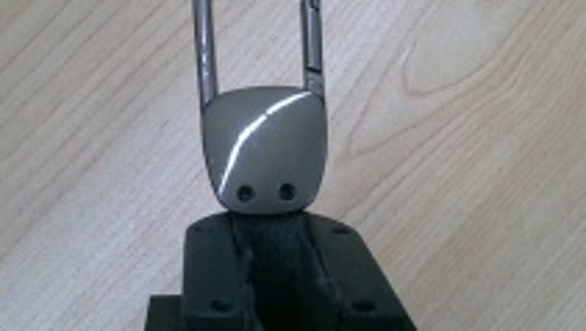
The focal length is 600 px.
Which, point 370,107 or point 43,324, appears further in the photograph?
point 370,107

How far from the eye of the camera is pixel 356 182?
190mm

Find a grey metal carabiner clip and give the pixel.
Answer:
(259, 93)

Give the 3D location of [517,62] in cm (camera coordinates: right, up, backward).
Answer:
(6.9, 3.1, -20.5)

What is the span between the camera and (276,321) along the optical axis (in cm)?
10.9

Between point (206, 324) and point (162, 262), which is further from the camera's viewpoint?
point (162, 262)

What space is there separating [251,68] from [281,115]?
0.089 meters

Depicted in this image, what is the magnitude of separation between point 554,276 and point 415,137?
58mm

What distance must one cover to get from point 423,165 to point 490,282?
4.0cm

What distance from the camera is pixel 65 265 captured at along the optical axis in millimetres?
175

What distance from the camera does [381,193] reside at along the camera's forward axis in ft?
0.623

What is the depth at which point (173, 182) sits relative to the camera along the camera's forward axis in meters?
0.185

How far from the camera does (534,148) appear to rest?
0.198 metres

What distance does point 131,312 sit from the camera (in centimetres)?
17.3

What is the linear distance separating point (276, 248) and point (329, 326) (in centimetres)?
3.1

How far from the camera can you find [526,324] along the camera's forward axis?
18.4cm

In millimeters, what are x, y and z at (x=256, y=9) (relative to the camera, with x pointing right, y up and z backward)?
(-13, 50, -202)

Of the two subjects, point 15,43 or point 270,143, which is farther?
point 15,43
